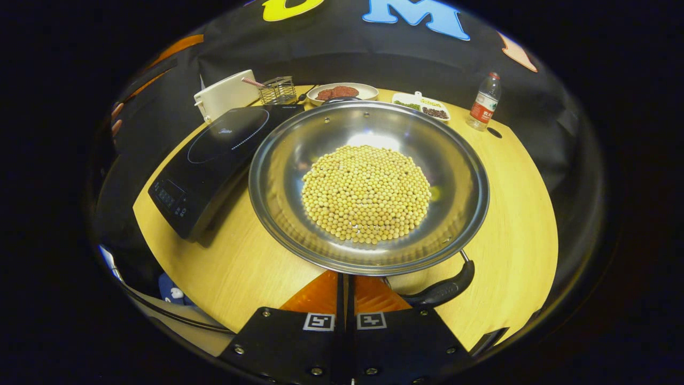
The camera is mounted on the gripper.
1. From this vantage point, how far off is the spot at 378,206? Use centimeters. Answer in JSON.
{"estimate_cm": 19.5}
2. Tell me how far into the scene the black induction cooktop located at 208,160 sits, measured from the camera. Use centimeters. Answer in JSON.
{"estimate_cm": 21.4}
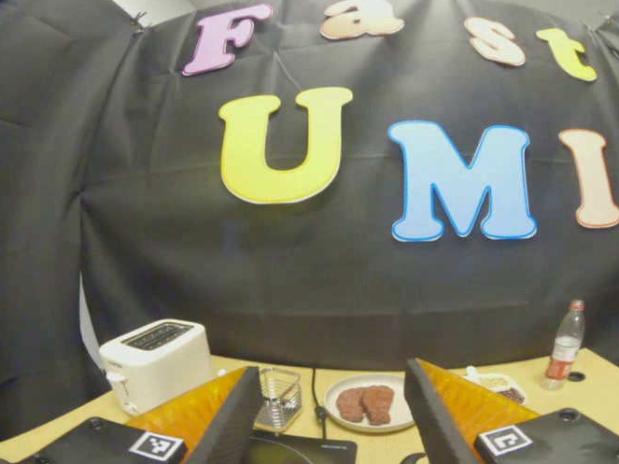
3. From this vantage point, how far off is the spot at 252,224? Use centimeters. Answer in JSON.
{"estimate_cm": 72.5}
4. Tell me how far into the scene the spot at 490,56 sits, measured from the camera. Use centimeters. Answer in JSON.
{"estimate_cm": 64.7}
